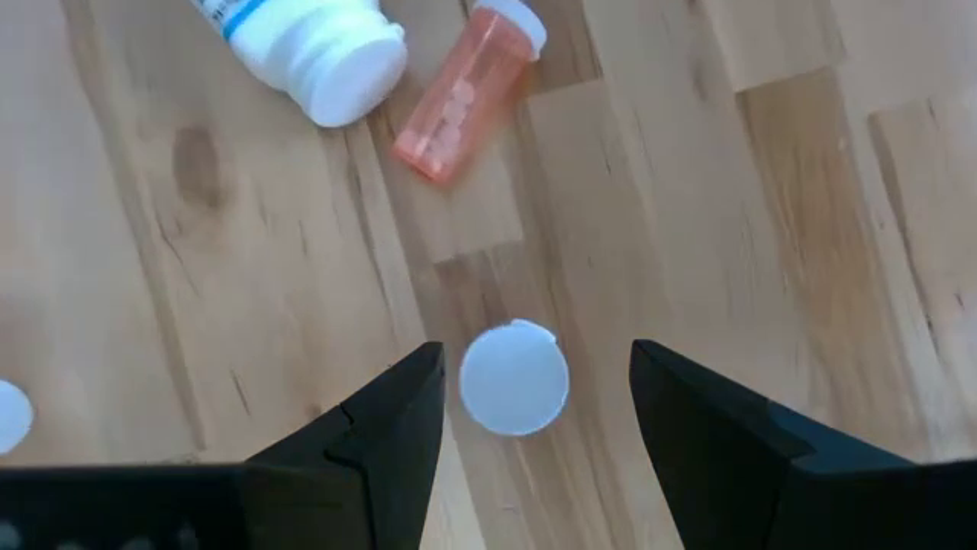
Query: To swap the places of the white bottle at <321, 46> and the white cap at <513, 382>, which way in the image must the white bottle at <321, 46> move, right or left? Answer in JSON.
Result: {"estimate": "right"}
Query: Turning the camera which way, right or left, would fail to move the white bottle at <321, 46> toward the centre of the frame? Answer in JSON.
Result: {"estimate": "right"}
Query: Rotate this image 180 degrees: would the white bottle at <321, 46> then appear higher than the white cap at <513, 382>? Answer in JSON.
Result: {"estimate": "no"}
